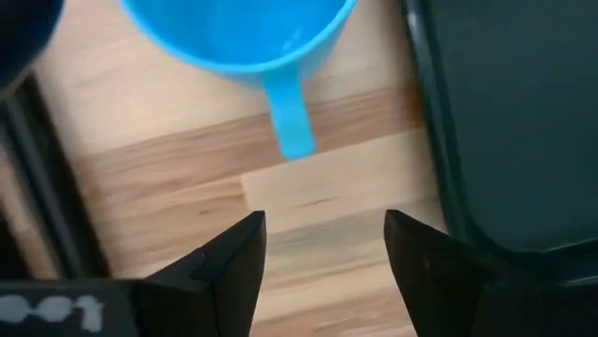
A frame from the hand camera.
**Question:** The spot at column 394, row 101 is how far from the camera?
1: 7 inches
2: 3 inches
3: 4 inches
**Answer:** 1

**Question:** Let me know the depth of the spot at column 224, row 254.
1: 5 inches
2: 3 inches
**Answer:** 2

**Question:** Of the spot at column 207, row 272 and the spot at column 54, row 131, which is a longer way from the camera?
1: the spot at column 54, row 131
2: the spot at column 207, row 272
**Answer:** 1

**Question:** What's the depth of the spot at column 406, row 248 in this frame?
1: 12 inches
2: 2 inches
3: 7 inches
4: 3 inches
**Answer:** 4

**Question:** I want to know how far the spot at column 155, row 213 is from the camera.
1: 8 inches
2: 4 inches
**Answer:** 1

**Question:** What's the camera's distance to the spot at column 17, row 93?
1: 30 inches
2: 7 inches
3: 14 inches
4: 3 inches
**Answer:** 2

